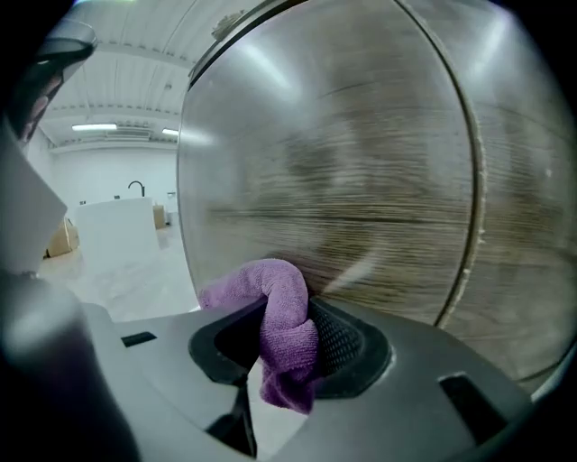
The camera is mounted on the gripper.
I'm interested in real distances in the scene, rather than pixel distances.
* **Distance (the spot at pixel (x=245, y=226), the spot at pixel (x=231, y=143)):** 8.9 centimeters
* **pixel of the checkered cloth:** not in frame
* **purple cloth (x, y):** (x=270, y=281)
